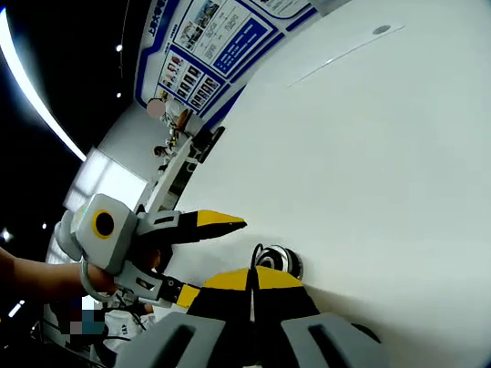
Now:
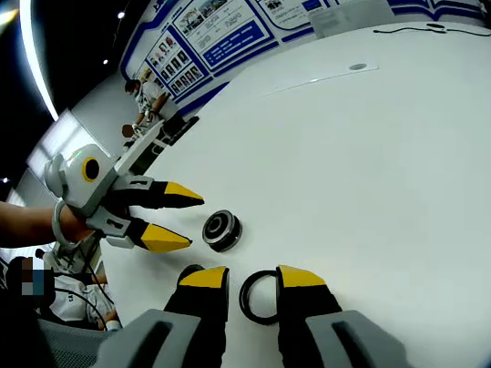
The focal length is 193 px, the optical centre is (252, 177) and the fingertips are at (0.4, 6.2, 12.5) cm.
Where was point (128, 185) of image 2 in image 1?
[153, 226]
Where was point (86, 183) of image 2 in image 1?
[102, 241]
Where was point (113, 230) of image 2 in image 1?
[144, 292]
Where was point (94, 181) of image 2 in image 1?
[111, 236]
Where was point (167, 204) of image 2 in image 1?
[204, 236]
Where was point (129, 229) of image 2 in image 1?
[162, 290]
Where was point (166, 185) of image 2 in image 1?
[196, 215]
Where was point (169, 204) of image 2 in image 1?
[208, 235]
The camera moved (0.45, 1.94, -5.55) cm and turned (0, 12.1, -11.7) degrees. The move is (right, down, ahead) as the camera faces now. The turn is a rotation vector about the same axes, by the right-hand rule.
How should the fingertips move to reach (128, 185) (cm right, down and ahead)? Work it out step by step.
In image 1: (153, 226)
Lens distortion: too large to triangulate
Depth ≈ 19.8 cm
Right of the camera ≈ -14.8 cm
Down from the camera ≈ 1.0 cm
From the fingertips = (right, down, depth) - fingertips = (-14.8, 1.0, 19.8) - (0.4, 6.2, 12.5) = (-15.2, -5.2, 7.3) cm
Between the fingers? no
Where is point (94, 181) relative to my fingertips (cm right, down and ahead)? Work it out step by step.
In image 1: (111, 236)
Lens distortion: significant, but it mostly cancels in the depth
With the camera's turn undone = (111, 236) rotated by (0, -12.1, 11.7) degrees = (24, 208)
Disparity in x = 24 - 94 = -70 px
Pixels from centre = 24 - 252 = -228 px
Depth = (focal length * move right - pixels from centre * move ahead) / disparity = (193 * 0.45 - (-228) * (-5.55)) / (-70) = (86.85 - 1265.4) / (-70) = -1178.55 / (-70) = 16.8 cm
Right of the camera ≈ -18.3 cm
Down from the camera ≈ 0.5 cm
From the fingertips = (right, down, depth) - fingertips = (-18.3, 0.5, 16.8) - (0.4, 6.2, 12.5) = (-18.7, -5.7, 4.3) cm
Between the fingers? no
